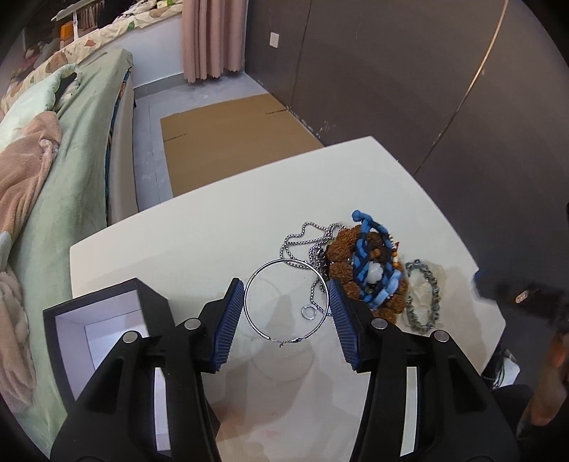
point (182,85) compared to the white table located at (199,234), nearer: The white table located at (199,234)
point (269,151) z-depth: 909 mm
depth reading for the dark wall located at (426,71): 396 mm
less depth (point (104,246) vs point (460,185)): Point (104,246)
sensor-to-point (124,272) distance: 163 mm
